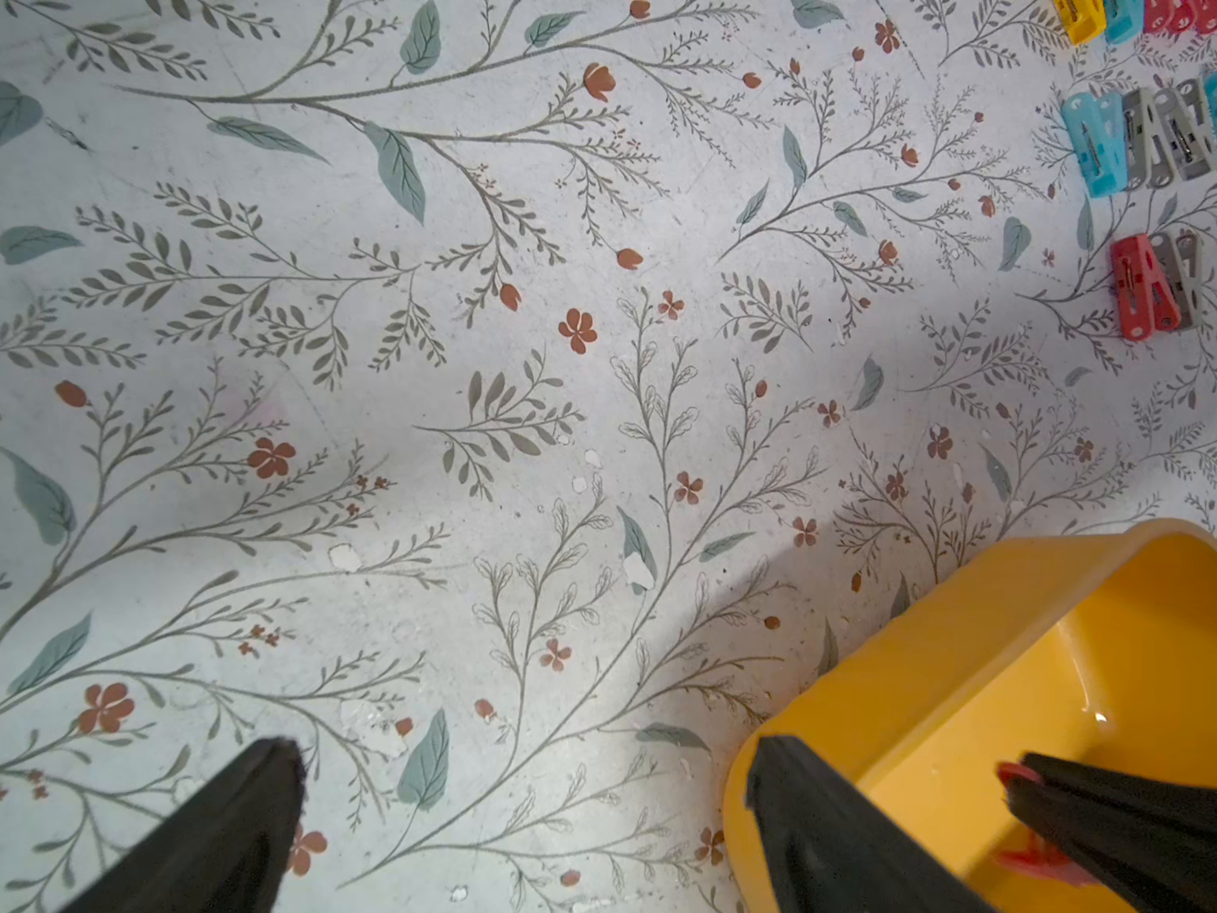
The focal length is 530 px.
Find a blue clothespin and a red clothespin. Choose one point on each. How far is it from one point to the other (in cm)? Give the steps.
Blue clothespin: pixel (1092, 119), depth: about 30.8 cm
Red clothespin: pixel (1145, 296), depth: about 30.6 cm
Difference across the image: about 10.2 cm
Depth difference = 30.8 - 30.6 = 0.2 cm
Straight-line distance = sqrt(difference across the image^2 + depth difference^2) = sqrt(10.2^2 + 0.2^2) = 10.2 cm
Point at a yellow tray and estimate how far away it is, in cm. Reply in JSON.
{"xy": [1087, 650], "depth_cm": 28.5}
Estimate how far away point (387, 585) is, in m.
0.20
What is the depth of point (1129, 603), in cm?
26.1
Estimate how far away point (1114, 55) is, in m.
0.33
